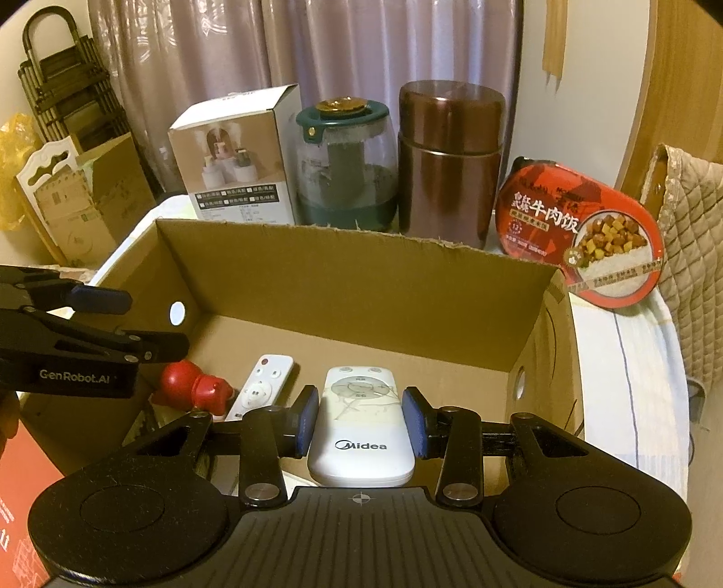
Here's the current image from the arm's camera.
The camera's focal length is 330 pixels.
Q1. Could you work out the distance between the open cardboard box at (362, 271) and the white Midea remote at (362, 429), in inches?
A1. Approx. 5.6 inches

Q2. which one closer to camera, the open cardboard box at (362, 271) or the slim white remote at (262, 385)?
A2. The open cardboard box

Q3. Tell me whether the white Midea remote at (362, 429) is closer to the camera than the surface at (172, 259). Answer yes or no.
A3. Yes

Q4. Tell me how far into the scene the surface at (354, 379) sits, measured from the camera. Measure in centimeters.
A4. Approx. 14.9 centimeters

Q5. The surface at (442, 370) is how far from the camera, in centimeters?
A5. Approx. 28.9 centimeters

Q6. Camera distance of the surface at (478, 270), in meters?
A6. Approx. 0.206 meters

